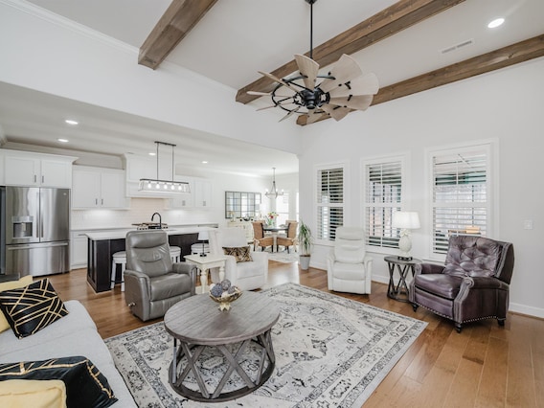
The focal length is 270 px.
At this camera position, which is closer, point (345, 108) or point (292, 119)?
point (345, 108)

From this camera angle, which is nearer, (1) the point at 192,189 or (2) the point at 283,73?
(2) the point at 283,73

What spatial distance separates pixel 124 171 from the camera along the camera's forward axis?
21.9ft

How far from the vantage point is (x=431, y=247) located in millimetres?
4128

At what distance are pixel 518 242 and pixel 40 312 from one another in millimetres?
5221

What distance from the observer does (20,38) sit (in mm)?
2745

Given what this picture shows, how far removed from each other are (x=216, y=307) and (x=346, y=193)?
368 cm

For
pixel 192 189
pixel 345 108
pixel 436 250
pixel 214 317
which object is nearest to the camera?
pixel 214 317

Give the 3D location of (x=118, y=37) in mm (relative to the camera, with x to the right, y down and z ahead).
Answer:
(-1799, -1954, 3229)

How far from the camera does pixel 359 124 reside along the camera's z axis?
16.6ft

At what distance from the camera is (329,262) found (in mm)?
4228

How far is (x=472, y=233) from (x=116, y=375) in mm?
4436

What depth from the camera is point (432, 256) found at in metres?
4.11

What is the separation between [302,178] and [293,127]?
1.15m

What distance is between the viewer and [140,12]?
2.81 m

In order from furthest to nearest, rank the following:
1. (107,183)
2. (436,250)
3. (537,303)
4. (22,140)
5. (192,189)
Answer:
(192,189) > (107,183) > (22,140) > (436,250) > (537,303)

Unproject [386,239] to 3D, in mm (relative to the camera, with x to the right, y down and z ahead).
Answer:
(2057, 643, 4697)

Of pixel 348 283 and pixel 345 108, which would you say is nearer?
pixel 345 108

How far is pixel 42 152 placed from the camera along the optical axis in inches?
228

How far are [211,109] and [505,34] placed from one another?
13.0ft

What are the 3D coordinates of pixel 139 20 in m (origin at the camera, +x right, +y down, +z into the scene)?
(-1.41, -1.96, 2.93)

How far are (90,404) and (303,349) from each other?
1.86 meters

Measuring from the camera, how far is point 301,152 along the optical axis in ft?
20.0
